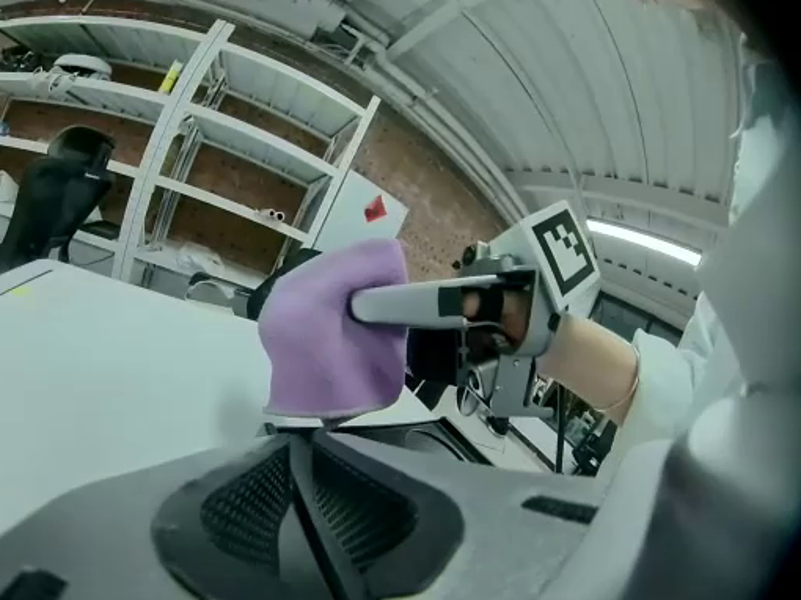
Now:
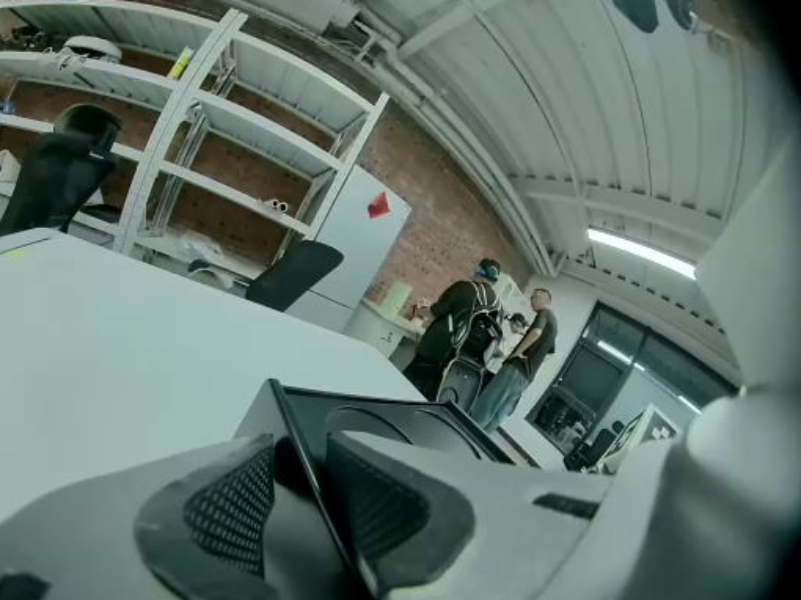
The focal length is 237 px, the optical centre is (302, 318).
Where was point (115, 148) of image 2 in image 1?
[110, 166]
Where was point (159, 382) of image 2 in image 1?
[166, 413]
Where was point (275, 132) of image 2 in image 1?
[268, 142]
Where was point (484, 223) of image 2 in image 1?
[482, 219]
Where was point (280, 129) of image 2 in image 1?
[273, 138]
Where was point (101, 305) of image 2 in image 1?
[106, 338]
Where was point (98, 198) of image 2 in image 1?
[96, 215]
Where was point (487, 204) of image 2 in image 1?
[484, 200]
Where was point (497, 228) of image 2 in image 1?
[495, 223]
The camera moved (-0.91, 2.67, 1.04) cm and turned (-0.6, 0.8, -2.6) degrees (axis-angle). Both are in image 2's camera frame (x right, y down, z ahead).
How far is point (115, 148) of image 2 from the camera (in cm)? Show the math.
Same point in image 1: (110, 166)
Lens distortion: too large to triangulate
Estimated depth ≈ 89.9 cm
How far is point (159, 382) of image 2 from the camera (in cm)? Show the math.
Same point in image 1: (166, 413)
Lens distortion: too large to triangulate
Estimated depth ≈ 20.0 cm
